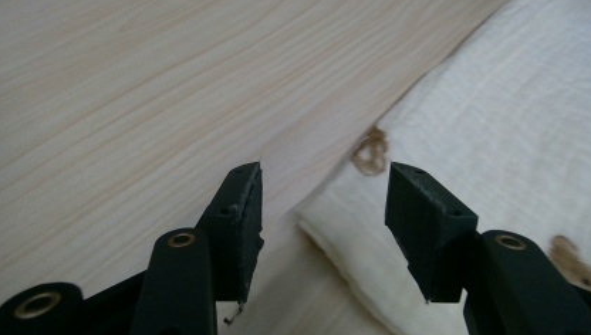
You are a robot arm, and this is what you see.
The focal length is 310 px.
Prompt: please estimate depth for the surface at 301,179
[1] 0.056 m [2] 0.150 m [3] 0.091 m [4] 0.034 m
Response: 2

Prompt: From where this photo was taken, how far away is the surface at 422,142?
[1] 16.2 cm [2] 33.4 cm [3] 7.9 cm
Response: 1

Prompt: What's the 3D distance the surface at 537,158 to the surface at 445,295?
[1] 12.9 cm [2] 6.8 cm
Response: 1

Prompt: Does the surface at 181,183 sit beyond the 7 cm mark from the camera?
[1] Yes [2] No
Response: 1

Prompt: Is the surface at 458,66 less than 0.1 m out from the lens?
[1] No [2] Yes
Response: 1

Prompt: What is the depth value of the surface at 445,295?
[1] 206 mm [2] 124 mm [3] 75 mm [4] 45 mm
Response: 3

